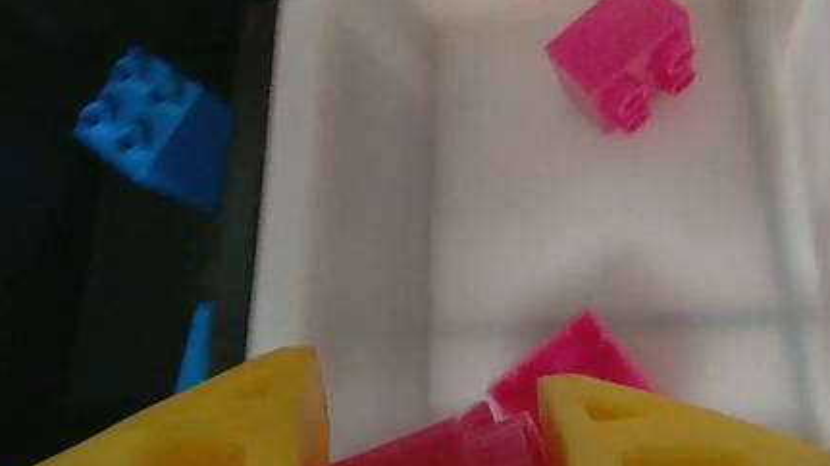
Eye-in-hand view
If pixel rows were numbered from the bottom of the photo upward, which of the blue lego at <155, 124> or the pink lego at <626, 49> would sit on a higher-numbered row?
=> The pink lego.
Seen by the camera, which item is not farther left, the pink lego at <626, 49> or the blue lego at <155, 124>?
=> The pink lego.
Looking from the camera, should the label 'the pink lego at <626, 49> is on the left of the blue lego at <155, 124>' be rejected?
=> Yes.
